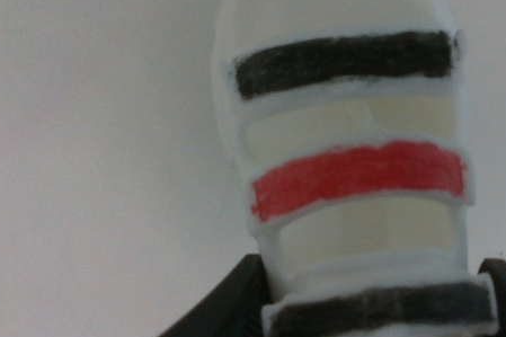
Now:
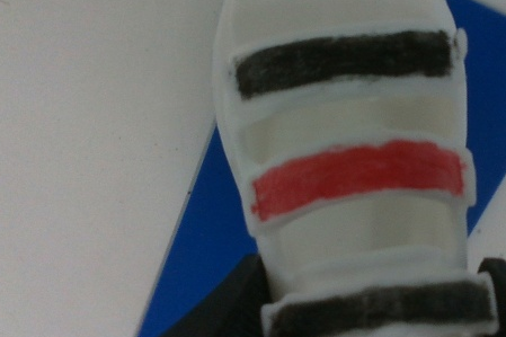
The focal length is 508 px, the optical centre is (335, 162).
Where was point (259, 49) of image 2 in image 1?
moved
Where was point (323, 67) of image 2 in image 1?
moved
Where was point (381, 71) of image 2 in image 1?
moved
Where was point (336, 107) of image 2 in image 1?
moved
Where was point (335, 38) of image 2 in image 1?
moved
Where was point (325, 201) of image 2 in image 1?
moved
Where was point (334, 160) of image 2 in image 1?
moved
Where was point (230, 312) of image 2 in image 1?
on the gripper
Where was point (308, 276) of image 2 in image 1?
moved
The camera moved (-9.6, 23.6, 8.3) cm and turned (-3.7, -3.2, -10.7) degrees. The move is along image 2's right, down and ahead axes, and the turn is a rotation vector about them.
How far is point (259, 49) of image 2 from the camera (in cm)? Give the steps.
In image 1: it moved, so can't triangulate
Depth: about 9.6 cm
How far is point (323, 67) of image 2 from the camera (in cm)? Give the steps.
In image 1: it moved, so can't triangulate
Depth: about 9.2 cm
